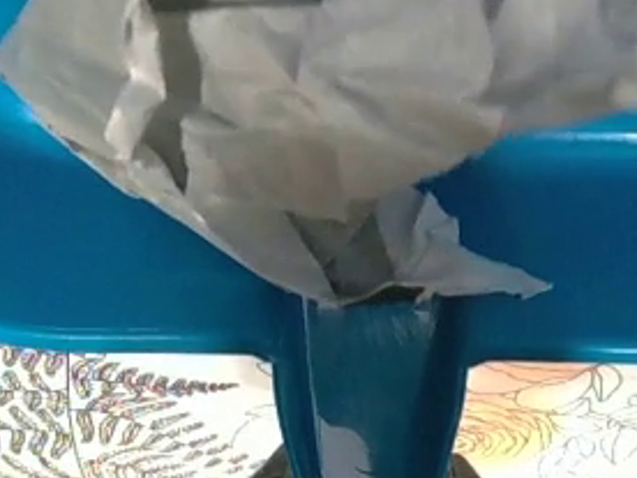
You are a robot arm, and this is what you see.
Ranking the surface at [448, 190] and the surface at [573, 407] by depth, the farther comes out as the surface at [573, 407].
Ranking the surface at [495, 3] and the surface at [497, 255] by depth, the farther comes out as the surface at [497, 255].
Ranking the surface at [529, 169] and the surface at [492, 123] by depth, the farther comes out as the surface at [529, 169].
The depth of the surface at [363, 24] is 3 inches.
